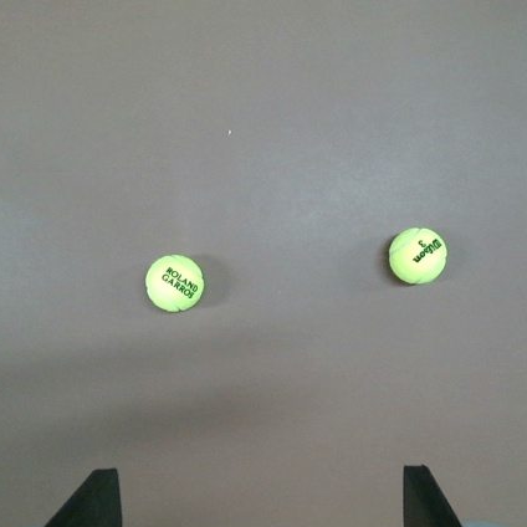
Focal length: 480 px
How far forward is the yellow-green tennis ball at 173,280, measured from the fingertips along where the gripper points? 398 millimeters or so.
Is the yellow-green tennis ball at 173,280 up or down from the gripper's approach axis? Shift up.
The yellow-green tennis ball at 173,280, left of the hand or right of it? Left!
